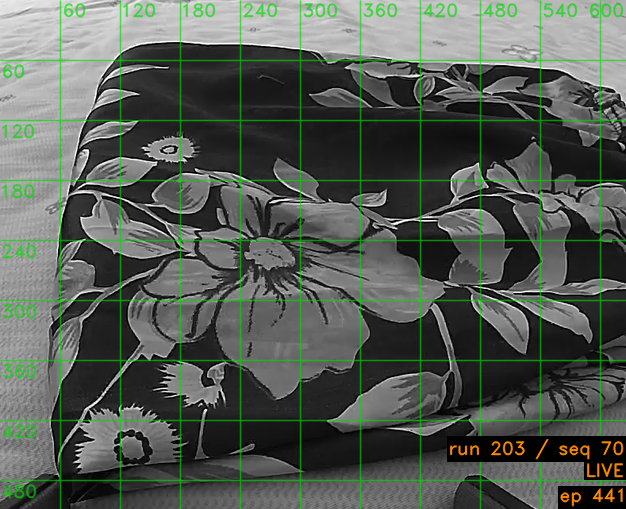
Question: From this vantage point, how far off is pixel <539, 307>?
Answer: Roughly 0.182 metres

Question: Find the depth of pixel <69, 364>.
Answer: Roughly 0.150 metres

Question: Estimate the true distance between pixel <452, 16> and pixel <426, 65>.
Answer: Roughly 0.337 metres

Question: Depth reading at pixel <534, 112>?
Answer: Roughly 0.297 metres

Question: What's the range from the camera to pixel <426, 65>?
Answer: Roughly 0.342 metres

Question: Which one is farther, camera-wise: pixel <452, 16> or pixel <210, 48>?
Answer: Pixel <452, 16>

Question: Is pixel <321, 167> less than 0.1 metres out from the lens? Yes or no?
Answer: No

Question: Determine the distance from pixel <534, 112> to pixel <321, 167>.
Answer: Roughly 0.126 metres

